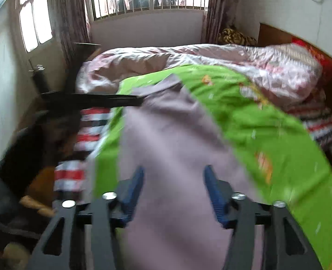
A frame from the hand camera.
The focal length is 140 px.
**What's the distance from my viewpoint to the pants at (168, 142)? A rough figure will do.**
11in.

**Work out how far the point at (239, 26) is from the camera's viewpoint. A rough figure will do.**
57in.

**If I'm looking through this camera, how far away is the point at (198, 247)? A rough figure will do.**
6in.

**Am I right that the point at (291, 184) is closer to the camera than the point at (231, 115), or not?**
Yes.

**The point at (247, 47) and the point at (264, 188): which of them is farther from the lens?**
The point at (247, 47).

**What is the true 3D distance from the pants at (168, 142) to the point at (247, 138)? A rough figure will do.**
7in.

**Calculate the distance from the point at (198, 247) to the point at (239, 26). A rough figure will do.**
95in.

**What depth does the camera see the point at (247, 138) at? A rough figure will do.**
11in.

